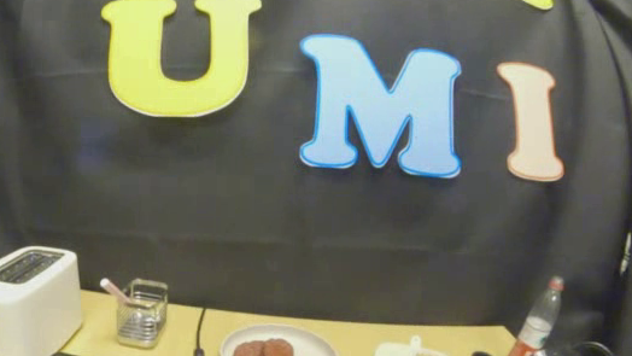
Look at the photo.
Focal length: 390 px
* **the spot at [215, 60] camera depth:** 78 cm.
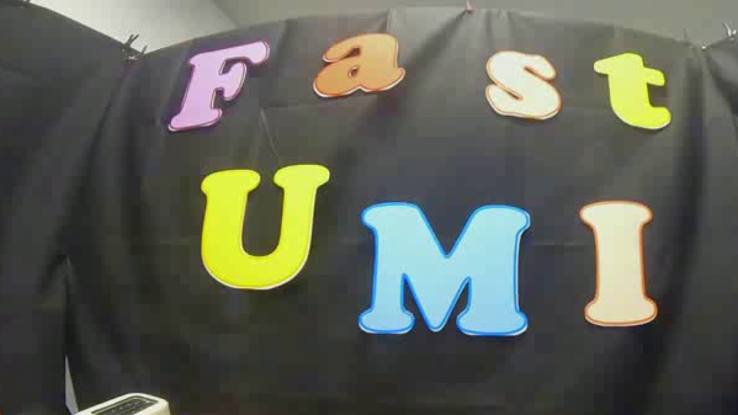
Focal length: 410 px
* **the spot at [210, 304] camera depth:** 86 cm.
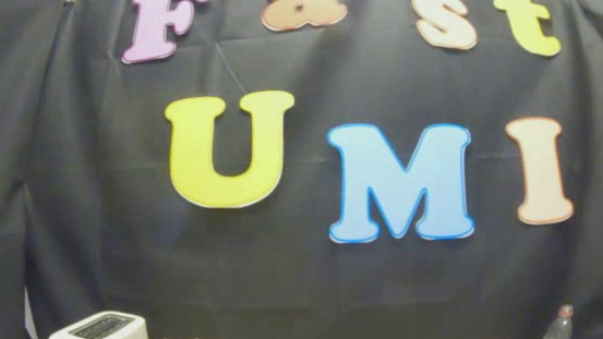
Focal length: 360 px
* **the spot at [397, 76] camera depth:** 88 cm.
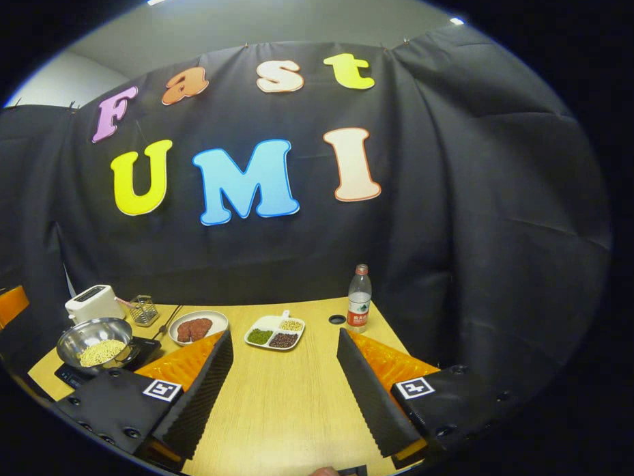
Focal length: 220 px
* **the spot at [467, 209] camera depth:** 64 cm.
